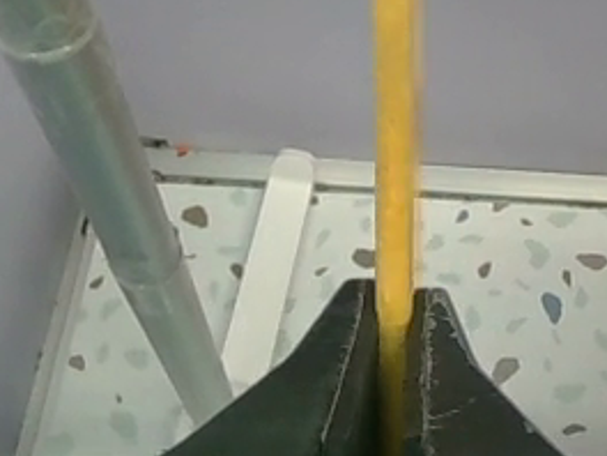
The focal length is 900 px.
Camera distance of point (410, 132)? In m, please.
0.128 metres

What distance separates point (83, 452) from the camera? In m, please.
0.548 metres

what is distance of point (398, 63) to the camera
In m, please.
0.125 metres

